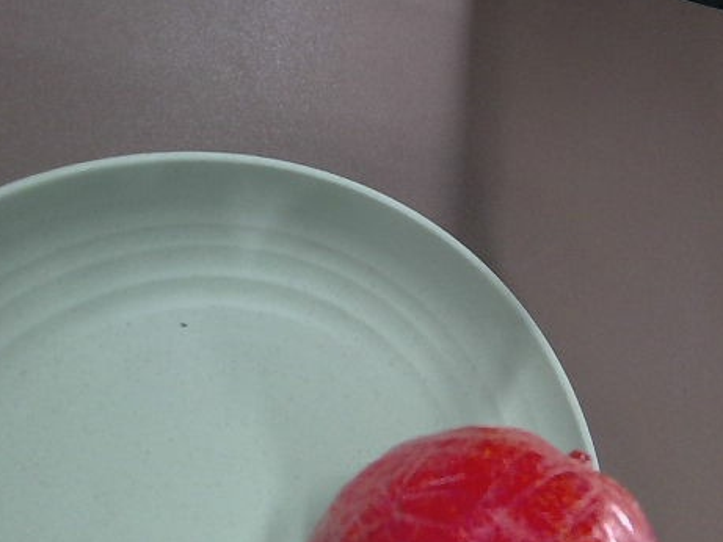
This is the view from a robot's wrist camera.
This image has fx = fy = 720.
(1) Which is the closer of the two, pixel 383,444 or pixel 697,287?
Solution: Pixel 383,444.
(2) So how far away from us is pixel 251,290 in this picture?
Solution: 219 mm.
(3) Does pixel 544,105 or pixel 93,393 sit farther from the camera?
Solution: Pixel 544,105.
